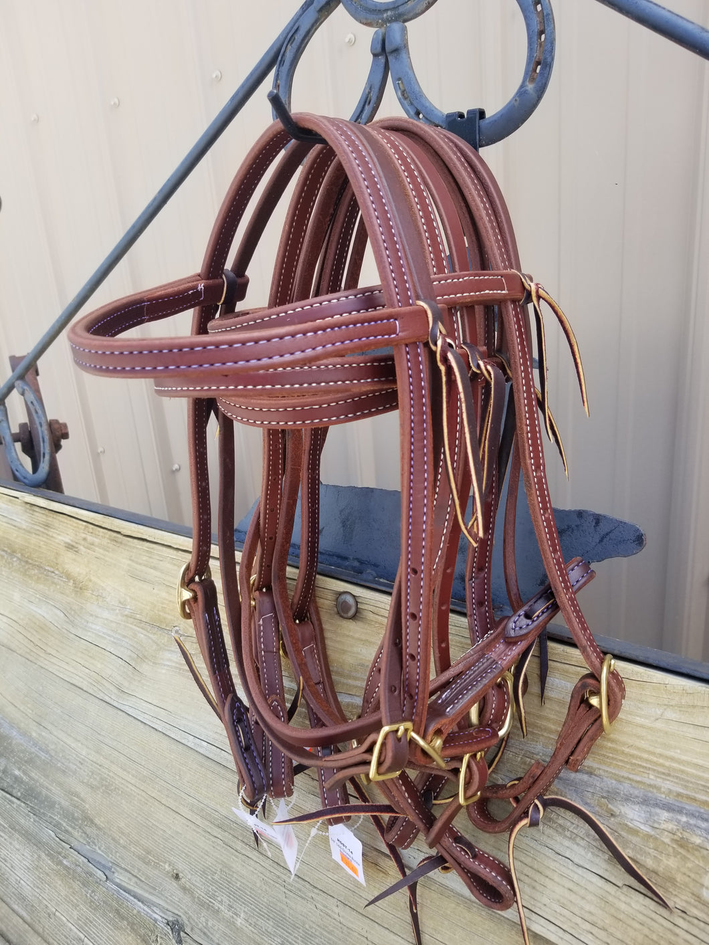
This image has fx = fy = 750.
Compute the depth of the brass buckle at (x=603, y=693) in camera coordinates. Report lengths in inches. ~17.1 in
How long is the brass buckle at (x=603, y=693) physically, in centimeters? ~4.5 cm
